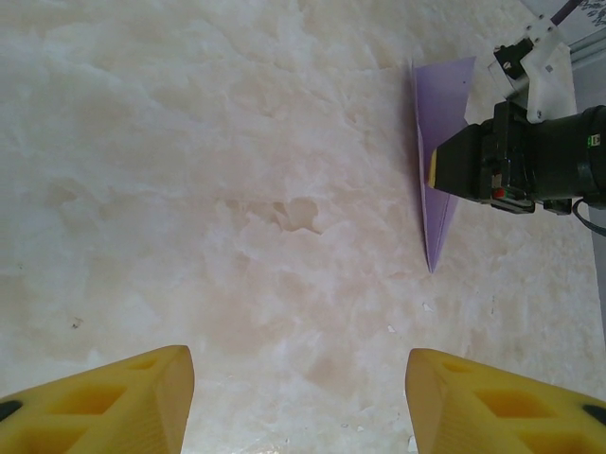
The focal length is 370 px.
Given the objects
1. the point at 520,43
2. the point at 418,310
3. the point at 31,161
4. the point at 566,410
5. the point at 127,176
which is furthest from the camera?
the point at 418,310

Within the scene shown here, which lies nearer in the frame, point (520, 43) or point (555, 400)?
point (555, 400)

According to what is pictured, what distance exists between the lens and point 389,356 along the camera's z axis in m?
0.31

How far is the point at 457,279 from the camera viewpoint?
377 millimetres

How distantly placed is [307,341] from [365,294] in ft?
0.22

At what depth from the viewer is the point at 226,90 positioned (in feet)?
0.84

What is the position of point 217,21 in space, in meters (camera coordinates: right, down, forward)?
(-0.056, -0.148, 0.261)

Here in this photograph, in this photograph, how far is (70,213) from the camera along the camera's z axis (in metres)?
0.19

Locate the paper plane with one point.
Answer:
(437, 142)

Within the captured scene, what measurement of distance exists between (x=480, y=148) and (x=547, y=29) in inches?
3.49

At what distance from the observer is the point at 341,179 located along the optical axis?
30.6 cm

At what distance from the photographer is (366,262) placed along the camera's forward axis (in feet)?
1.01

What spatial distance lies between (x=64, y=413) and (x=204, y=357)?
0.536ft

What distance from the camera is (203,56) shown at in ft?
0.82

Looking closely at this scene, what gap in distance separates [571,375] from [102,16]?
0.64m

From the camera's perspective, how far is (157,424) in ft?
0.24

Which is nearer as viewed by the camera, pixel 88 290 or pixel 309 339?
pixel 88 290

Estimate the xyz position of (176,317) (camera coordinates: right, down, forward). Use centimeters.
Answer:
(-7.0, 5.1, 21.6)
